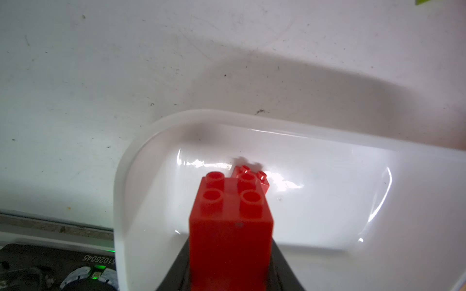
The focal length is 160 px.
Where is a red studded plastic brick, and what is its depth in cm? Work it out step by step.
Pixel: (230, 227)
Opposite edges: (189, 228), (273, 228)
Apparent size = 273 - 189 = 84 px
Physical size ≈ 3.1 cm
Distance from the camera = focal length × physical size / apparent size = 160 × 3.1 / 84 = 5.9 cm
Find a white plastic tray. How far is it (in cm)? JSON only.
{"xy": [328, 196], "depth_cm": 17.0}
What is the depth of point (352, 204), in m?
0.174
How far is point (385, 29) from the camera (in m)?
0.129
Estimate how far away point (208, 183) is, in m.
0.077
